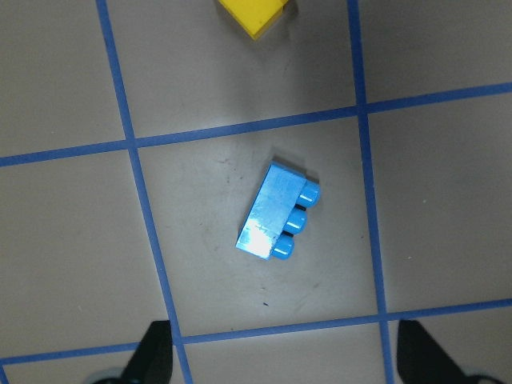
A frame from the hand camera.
**Question:** Is the straight-line separation between the yellow block located at (254, 15) and the gripper's fingertips more than 20cm?
**Answer:** Yes

**Question:** In the picture, does the path from the blue block located at (285, 188) to the yellow block located at (254, 15) go down or up?
**Answer:** Up

